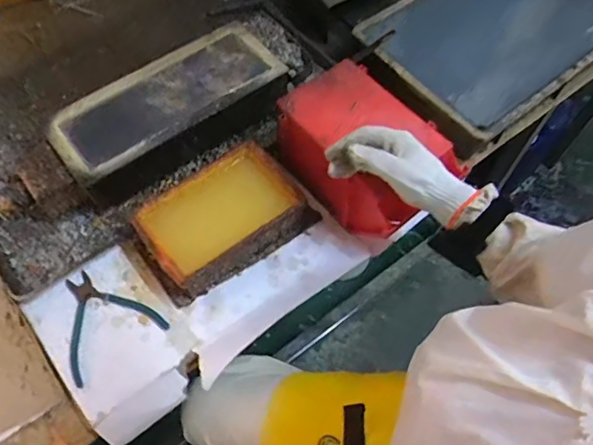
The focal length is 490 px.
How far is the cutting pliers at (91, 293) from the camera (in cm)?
63.9
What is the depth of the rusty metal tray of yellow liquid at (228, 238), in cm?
67.5
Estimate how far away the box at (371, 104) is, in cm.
68.3
